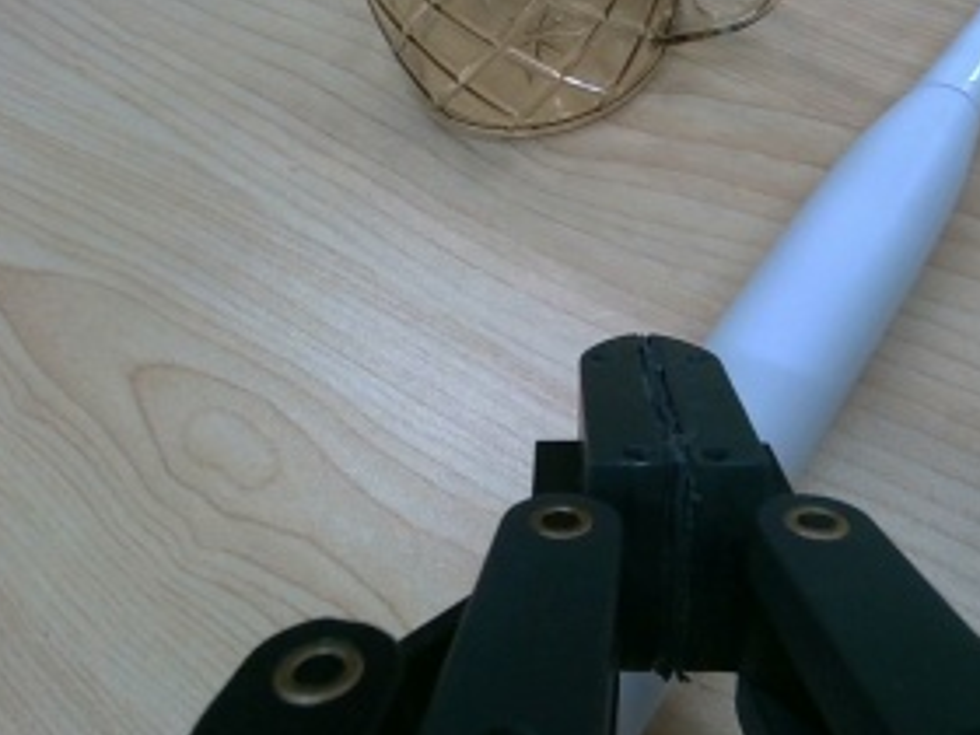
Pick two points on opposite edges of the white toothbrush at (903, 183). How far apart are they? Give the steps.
Real size ≈ 2.3 cm
Endpoints: (847, 151), (950, 211)
Size in the image = √((950 - 847)² + (211 - 151)²) = 119 px
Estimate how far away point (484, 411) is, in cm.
14.8
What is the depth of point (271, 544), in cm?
14.0
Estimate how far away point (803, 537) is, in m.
0.068
